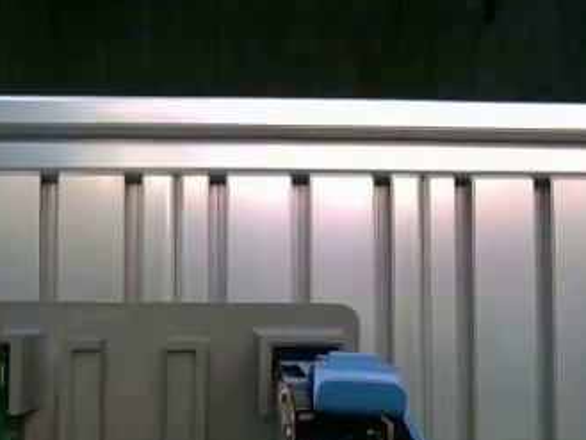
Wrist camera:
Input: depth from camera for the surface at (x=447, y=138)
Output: That's 0.35 m.
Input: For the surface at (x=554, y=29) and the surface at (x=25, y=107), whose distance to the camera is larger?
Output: I think the surface at (x=554, y=29).
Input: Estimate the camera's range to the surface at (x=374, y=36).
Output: 1.23 m, roughly.
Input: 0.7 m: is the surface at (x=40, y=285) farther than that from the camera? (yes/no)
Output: no
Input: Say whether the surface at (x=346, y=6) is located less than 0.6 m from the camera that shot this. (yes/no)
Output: no
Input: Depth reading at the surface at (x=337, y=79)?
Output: 1.21 m or so.
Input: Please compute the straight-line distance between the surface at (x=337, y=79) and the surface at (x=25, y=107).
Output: Close to 0.91 m.
